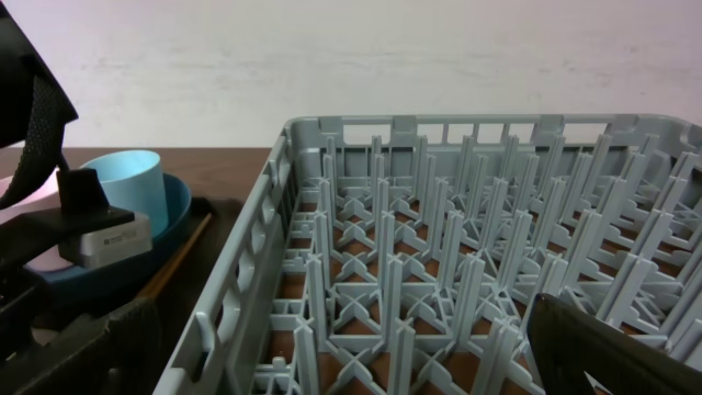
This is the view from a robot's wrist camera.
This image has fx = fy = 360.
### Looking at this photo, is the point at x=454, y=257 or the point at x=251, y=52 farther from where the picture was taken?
point at x=251, y=52

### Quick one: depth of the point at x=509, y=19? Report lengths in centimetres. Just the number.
50.4

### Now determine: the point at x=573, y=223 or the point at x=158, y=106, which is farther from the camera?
point at x=158, y=106

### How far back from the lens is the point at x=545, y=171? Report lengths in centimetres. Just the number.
43.8

